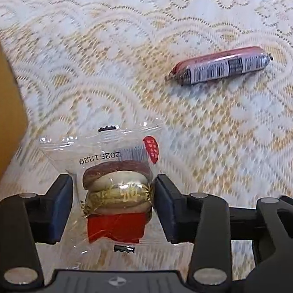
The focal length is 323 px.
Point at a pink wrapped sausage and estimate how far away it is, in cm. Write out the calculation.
Position in the image: (223, 65)
Opposite edges: (215, 52), (221, 79)
Apparent size = sqrt((221 - 215)^2 + (79 - 52)^2) = 28 px
Real size: about 2.1 cm
Depth = focal length * real size / apparent size = 323 * 2.1 / 28 = 24.2 cm
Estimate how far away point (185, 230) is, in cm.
9.8
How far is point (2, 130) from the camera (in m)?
0.199
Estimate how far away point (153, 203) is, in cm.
13.4
